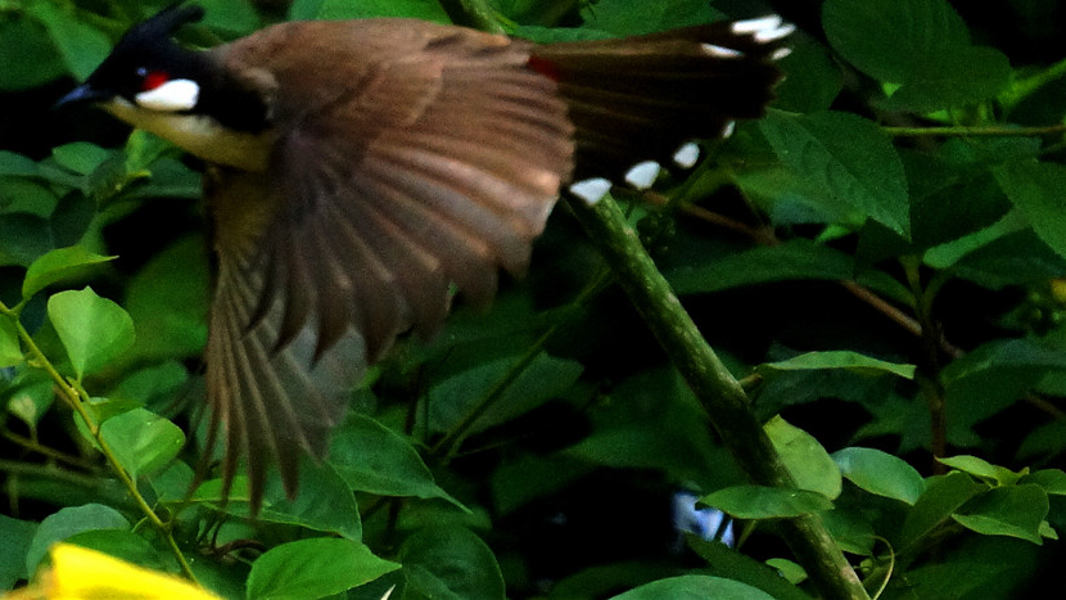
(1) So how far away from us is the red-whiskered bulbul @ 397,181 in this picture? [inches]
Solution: 23.0in.
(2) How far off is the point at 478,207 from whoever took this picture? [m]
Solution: 0.568m.
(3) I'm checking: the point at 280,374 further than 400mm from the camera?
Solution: Yes.
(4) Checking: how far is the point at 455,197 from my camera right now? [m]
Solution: 0.572m.
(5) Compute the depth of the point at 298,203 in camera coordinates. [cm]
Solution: 58.7cm.
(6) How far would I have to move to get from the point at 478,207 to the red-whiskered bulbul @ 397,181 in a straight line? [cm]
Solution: 2.5cm.
